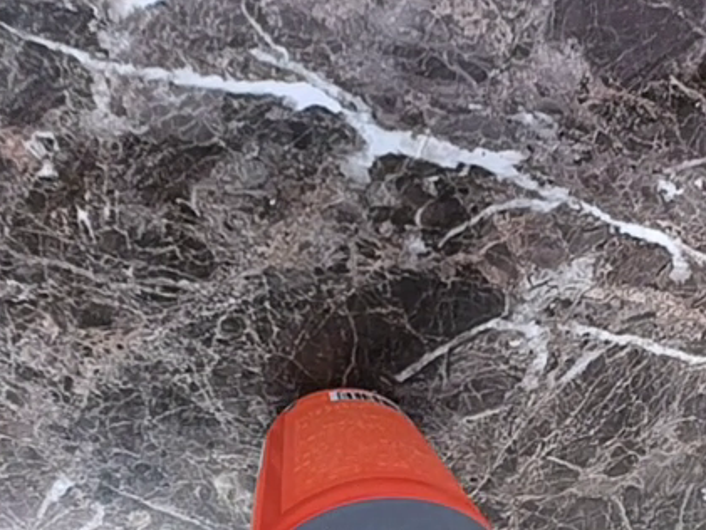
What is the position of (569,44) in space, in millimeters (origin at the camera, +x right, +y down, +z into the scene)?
(81, -85, 198)

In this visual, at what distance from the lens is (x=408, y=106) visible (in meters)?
0.19

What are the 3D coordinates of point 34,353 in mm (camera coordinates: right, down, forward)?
(-111, 30, 178)

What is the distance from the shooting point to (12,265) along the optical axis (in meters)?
0.18

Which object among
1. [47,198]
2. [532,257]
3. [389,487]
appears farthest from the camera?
[532,257]

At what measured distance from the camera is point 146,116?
7.13 inches

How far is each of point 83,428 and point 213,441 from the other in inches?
1.87

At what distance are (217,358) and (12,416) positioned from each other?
0.08 m

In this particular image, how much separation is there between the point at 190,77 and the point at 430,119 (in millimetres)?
83

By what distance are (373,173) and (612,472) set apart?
0.15 meters

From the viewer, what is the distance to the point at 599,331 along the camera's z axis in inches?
7.94

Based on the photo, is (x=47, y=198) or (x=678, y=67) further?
(x=678, y=67)

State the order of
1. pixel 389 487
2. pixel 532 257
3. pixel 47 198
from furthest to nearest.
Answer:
pixel 532 257 > pixel 47 198 > pixel 389 487

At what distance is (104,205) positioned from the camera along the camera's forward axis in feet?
0.59

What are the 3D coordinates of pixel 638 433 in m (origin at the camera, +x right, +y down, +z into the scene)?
(0.114, 0.068, 0.205)

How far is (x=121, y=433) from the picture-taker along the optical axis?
0.18m

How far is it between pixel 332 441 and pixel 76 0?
0.17m

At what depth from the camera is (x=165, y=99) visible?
0.595ft

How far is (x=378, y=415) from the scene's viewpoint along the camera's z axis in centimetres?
15.1

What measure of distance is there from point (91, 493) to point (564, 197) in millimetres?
202

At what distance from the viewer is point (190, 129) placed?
183 millimetres

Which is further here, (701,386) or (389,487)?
(701,386)
